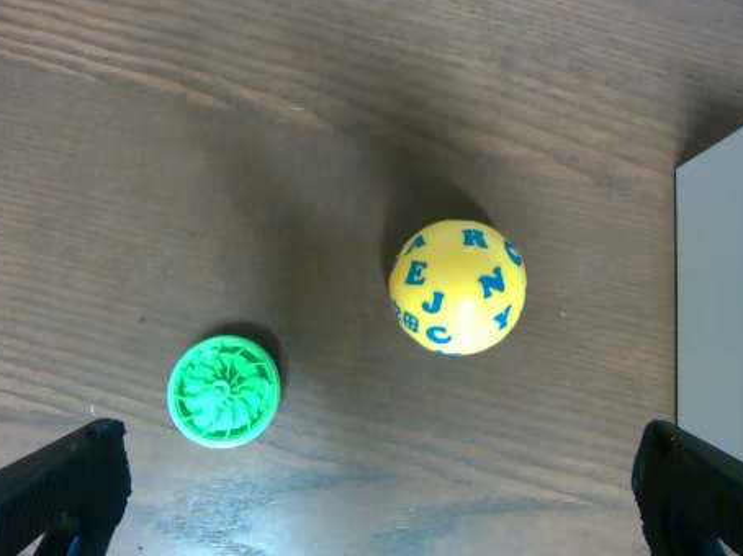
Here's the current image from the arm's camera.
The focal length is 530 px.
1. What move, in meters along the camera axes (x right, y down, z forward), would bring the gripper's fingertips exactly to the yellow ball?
(0.038, -0.030, 0.137)
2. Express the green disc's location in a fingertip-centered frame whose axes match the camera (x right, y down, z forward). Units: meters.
(-0.067, 0.026, 0.152)
